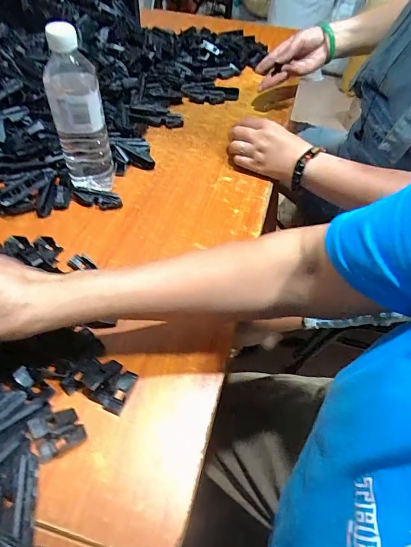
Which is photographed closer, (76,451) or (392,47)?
(76,451)

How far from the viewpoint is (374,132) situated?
58.8 cm

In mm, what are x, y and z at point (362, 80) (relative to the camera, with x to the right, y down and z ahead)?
(270, -333, 632)

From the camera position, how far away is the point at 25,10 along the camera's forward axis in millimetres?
845

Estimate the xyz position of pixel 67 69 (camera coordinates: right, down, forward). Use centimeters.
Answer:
(-17.3, -25.5, 46.0)

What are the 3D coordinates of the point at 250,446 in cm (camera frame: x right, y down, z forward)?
(5.8, 22.4, 47.5)

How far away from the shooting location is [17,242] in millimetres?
479

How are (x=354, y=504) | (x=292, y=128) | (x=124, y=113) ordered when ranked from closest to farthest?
1. (x=354, y=504)
2. (x=124, y=113)
3. (x=292, y=128)

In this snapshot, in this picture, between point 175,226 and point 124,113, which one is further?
point 124,113

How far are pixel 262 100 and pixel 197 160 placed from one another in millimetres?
271

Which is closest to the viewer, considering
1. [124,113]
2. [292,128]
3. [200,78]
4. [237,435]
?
[237,435]

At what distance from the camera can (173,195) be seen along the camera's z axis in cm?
56.7

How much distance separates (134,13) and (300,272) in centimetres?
87.6

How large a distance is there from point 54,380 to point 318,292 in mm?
270

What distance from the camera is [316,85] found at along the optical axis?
224.0 cm

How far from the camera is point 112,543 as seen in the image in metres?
0.291

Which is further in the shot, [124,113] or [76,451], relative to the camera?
[124,113]

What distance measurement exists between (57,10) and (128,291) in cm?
86.6

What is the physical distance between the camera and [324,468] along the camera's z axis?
260 millimetres

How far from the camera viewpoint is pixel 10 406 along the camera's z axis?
33.0 cm

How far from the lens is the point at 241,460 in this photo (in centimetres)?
47.5

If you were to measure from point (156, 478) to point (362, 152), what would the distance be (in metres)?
0.564

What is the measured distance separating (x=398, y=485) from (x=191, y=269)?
208 millimetres
